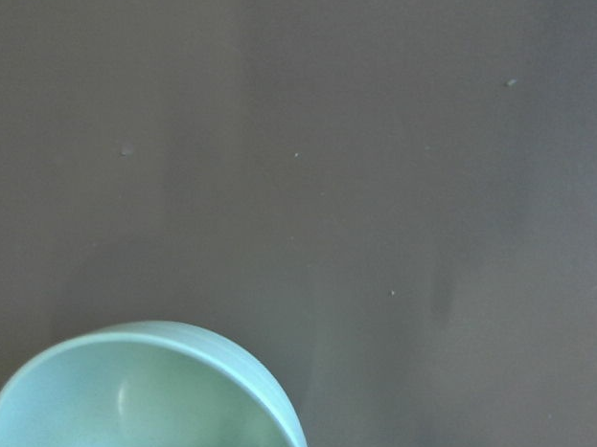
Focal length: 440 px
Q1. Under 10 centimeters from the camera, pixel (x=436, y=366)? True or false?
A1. False

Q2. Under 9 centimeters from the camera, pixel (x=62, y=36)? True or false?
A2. False

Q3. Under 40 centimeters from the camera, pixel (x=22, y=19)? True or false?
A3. True

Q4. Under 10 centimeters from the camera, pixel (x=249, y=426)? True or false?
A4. False

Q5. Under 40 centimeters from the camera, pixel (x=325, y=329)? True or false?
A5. True

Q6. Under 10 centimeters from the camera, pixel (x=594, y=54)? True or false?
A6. False

